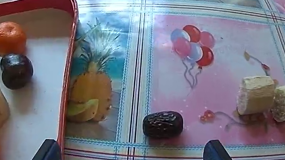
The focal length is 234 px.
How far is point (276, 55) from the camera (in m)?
0.19
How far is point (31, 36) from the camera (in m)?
0.20
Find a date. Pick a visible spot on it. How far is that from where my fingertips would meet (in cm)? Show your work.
Where the fingertips would meet: pixel (132, 141), depth ≈ 13.1 cm
Date: pixel (162, 124), depth ≈ 14.2 cm
Ahead = object depth - fingertip depth = 14.2 - 13.1 = 1.1 cm
Right of the fingertips ≈ 1.9 cm
Down from the fingertips ≈ -0.7 cm
Total distance = √(ahead² + right² + down²) = √(1.1² + 1.9² + (-0.7)²) = 2.3 cm
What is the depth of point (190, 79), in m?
0.18
